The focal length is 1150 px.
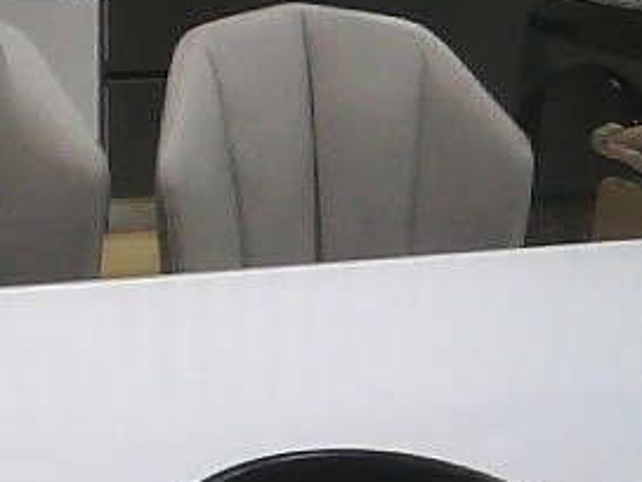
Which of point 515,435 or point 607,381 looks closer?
point 515,435

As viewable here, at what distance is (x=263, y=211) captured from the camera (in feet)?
4.679

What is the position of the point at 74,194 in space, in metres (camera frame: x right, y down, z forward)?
(-0.275, -0.052, 1.276)

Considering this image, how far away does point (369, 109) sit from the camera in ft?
4.813

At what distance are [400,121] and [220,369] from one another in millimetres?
746

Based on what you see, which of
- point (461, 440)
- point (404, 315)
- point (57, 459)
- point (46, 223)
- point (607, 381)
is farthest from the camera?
point (46, 223)

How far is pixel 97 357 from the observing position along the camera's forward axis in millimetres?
786

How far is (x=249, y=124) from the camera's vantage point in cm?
140.6

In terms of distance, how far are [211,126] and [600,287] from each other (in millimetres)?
533

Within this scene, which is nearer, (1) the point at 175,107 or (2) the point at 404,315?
(2) the point at 404,315

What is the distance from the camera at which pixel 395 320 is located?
2.931ft

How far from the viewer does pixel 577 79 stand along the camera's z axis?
7.792ft

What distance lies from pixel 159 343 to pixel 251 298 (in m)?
0.120

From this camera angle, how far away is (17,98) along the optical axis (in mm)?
1298

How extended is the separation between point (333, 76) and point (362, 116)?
62mm

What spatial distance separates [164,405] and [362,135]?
0.794m

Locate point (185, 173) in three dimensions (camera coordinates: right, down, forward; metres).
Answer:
(-0.153, -0.076, 1.300)

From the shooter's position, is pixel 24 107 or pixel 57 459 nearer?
pixel 57 459

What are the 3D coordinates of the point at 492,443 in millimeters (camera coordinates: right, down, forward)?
(102, 122, 709)

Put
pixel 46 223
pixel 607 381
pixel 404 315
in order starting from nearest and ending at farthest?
pixel 607 381
pixel 404 315
pixel 46 223

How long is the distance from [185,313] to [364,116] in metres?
0.643

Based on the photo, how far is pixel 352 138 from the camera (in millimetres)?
1467

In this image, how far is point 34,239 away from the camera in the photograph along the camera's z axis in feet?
4.256
